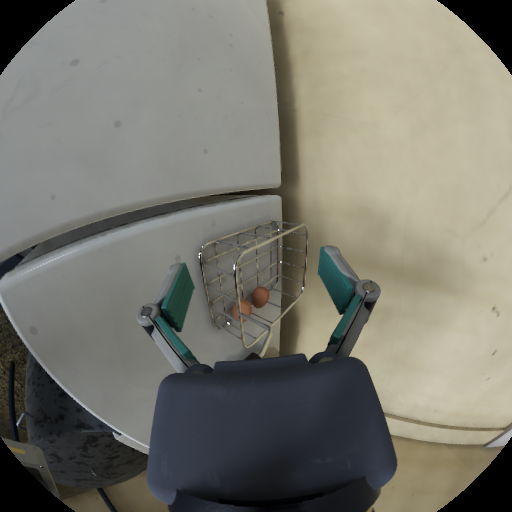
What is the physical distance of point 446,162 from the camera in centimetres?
27.2

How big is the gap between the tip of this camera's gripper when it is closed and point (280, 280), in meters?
0.46

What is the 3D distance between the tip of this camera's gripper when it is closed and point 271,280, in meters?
0.39

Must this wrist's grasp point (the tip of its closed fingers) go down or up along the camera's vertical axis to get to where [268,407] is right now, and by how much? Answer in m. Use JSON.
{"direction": "down", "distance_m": 0.032}

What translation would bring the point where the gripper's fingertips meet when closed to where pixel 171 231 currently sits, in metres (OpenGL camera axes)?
(-0.127, 0.046, -0.130)

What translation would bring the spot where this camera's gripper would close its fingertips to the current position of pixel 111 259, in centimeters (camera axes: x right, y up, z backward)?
(-18.9, 0.4, -6.3)

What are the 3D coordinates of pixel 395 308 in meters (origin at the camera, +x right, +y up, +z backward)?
(0.472, -0.178, -0.500)

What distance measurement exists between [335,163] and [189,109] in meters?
0.44

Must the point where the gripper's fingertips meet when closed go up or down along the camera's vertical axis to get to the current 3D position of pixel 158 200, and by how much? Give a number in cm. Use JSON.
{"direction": "up", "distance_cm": 8.9}

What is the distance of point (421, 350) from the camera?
0.45 m

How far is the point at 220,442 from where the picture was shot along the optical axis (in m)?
0.03

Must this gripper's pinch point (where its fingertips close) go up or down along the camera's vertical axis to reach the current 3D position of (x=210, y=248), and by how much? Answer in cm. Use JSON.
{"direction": "up", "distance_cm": 2.2}

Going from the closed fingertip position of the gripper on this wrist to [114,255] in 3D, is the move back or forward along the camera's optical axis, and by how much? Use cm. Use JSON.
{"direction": "forward", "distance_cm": 6.5}

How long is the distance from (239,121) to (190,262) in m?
0.29

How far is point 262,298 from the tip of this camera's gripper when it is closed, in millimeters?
313

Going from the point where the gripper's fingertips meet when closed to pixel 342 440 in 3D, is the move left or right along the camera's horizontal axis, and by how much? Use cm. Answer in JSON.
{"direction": "right", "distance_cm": 2.3}

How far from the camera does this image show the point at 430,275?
1.301 feet

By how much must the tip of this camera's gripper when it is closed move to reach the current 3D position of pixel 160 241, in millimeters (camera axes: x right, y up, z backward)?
(-140, 30, -119)

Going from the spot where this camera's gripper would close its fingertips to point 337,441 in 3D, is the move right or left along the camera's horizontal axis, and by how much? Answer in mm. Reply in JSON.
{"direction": "right", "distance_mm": 22}

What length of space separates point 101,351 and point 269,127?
0.56m
